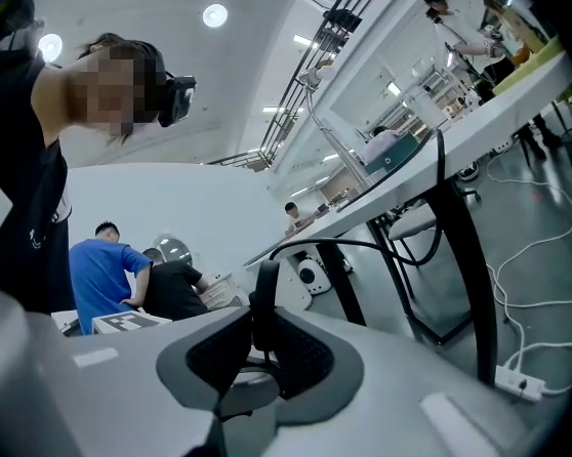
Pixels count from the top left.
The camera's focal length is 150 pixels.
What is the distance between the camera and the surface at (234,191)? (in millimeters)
2264 millimeters
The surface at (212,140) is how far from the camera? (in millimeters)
5511 millimeters
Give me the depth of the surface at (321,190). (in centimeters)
797.1 centimeters
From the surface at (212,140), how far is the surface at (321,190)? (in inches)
222.4 inches
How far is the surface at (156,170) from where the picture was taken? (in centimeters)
173.1 centimeters
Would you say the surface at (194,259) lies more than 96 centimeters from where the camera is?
yes
